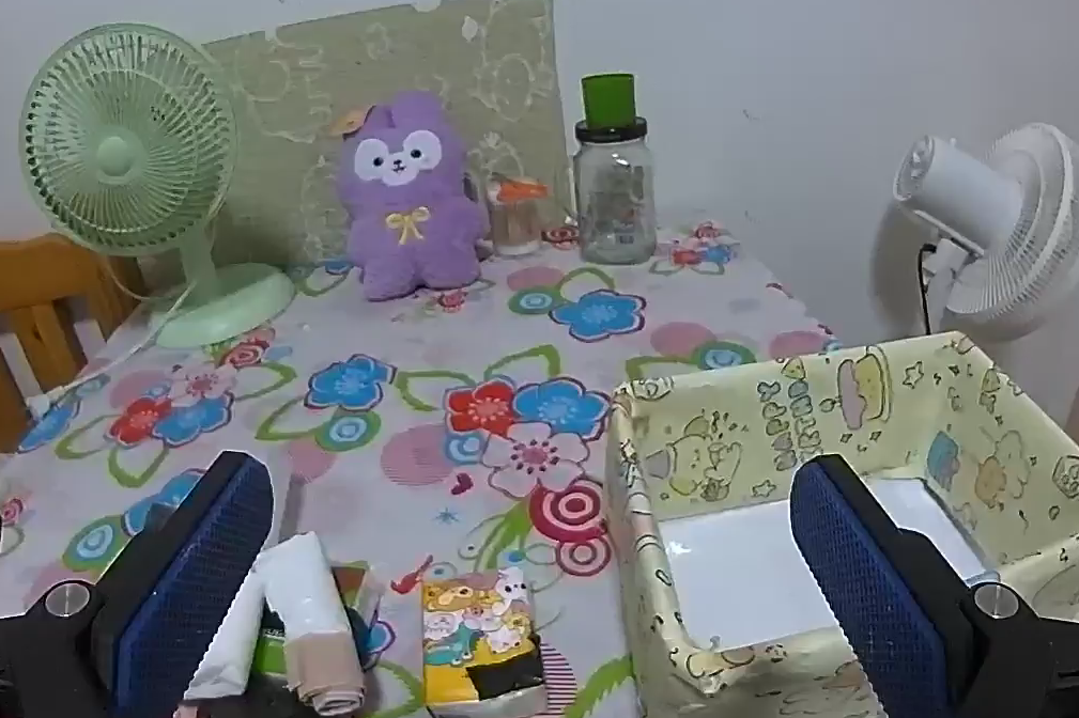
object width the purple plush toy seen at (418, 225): 12.6 cm
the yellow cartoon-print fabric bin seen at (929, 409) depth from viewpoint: 30.4 cm
